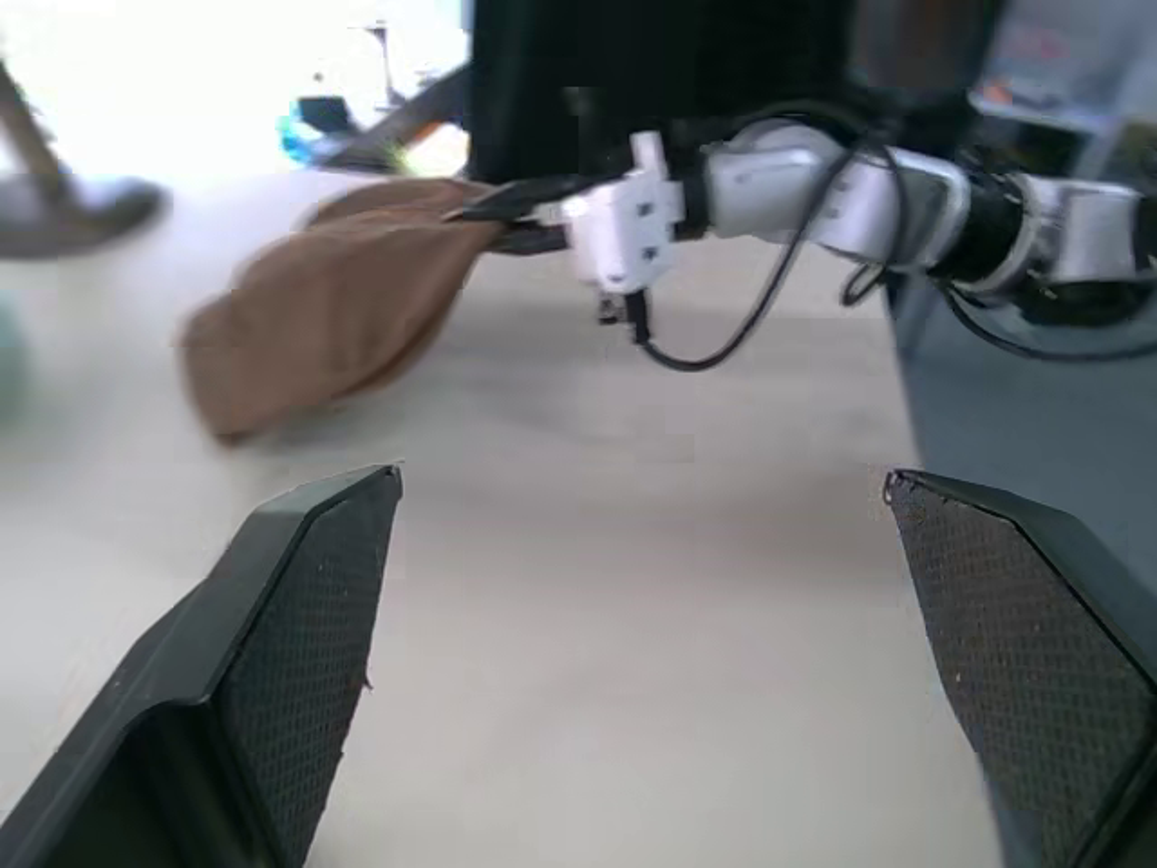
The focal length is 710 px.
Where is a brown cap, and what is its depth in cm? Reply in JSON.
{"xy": [328, 317], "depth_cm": 38.9}
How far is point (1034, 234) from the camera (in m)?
0.38
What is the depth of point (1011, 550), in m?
0.08
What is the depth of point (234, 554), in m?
0.07
